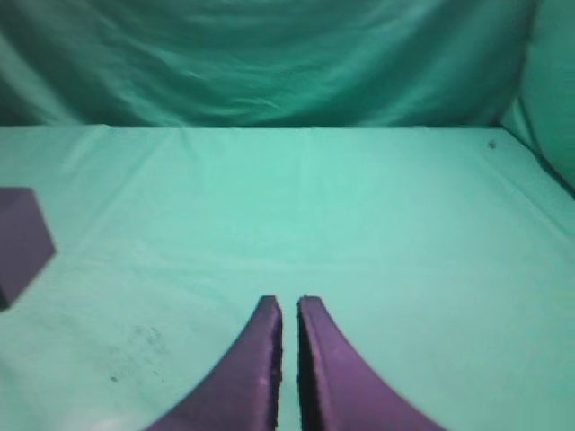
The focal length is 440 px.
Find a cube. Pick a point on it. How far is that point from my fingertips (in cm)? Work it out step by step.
Where the fingertips would meet: at (285, 291), depth ≈ 12.1 cm
Cube: at (22, 236), depth ≈ 40.7 cm
Forward = object depth - fingertip depth = 40.7 - 12.1 = 28.6 cm
Right of the fingertips ≈ -24.3 cm
Down from the fingertips ≈ 0.9 cm
Straight-line distance = √(forward² + right² + down²) = √(28.6² + (-24.3)² + 0.9²) = 37.5 cm
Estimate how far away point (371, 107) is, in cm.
72.7
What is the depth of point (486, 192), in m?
0.53
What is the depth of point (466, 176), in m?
0.56
